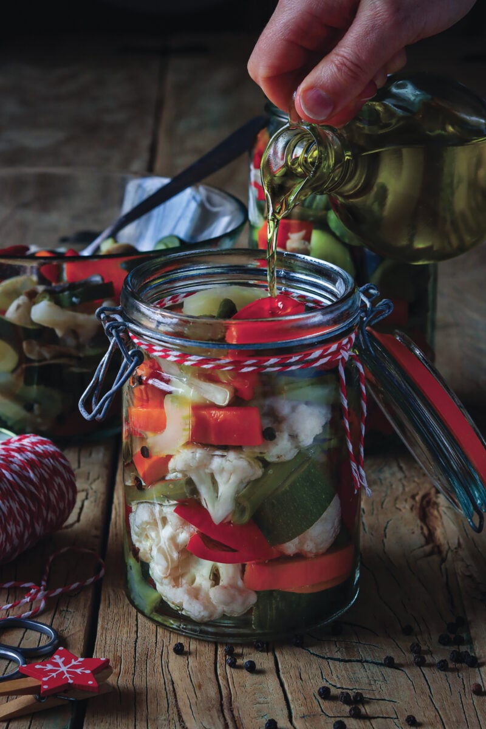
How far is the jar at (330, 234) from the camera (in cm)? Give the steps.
Edge pixels: (249, 164), (434, 350)
Physical size ≈ 13.0 cm
Apparent size = √((434 − 249)² + (350 − 164)²) = 262 px
Focal length ≈ 1620 px
Depth = focal length × physical size ÷ apparent size = 1620 × 13.0 ÷ 262 = 80.4 cm
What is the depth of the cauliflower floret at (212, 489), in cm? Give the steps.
Edge pixels: (170, 459), (234, 506)
Physical size ≈ 3.2 cm
Apparent size = √((234 − 170)² + (506 − 459)²) = 79 px
Depth = focal length × physical size ÷ apparent size = 1620 × 3.2 ÷ 79 = 65.6 cm
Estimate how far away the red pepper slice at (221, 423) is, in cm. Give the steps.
Edge pixels: (190, 425), (262, 426)
Physical size ≈ 2.8 cm
Apparent size = √((262 − 190)² + (426 − 425)²) = 72 px
Depth = focal length × physical size ÷ apparent size = 1620 × 2.8 ÷ 72 = 63.0 cm
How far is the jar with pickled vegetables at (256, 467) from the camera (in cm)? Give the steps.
Edge pixels: (244, 248), (249, 640)
Physical size ≈ 16.0 cm
Apparent size = √((249 − 244)² + (640 − 248)²) = 392 px
Depth = focal length × physical size ÷ apparent size = 1620 × 16.0 ÷ 392 = 66.1 cm
